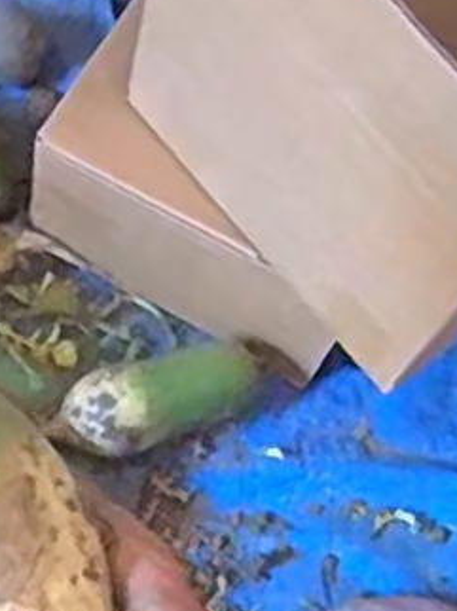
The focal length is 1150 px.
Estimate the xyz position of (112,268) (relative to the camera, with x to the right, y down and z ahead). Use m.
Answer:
(-0.081, -0.025, 0.806)

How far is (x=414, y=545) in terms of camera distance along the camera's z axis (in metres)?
0.78

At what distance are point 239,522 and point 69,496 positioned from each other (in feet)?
1.58

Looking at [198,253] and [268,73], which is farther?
[198,253]

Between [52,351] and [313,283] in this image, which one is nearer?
[313,283]

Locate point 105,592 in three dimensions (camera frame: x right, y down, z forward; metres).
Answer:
(-0.034, 0.079, 0.311)

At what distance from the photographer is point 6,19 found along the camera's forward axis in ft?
2.96

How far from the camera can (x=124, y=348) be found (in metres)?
0.83

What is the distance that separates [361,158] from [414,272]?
0.06 meters

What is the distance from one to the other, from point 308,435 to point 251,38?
0.966 ft

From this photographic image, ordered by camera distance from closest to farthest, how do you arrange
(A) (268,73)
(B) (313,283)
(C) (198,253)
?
(A) (268,73), (B) (313,283), (C) (198,253)

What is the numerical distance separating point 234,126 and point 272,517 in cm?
26.8

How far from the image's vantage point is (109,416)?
750 millimetres

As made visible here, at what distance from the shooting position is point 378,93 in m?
0.57

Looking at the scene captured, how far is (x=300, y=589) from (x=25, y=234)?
314mm

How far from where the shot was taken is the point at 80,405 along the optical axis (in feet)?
2.48

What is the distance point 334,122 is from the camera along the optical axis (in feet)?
2.02

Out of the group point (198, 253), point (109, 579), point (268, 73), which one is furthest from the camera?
point (198, 253)

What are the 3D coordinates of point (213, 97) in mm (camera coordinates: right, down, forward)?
(-10, -119, 689)

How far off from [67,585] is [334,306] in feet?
1.40

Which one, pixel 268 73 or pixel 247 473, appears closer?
pixel 268 73

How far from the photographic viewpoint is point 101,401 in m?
0.75

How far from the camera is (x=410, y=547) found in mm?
782
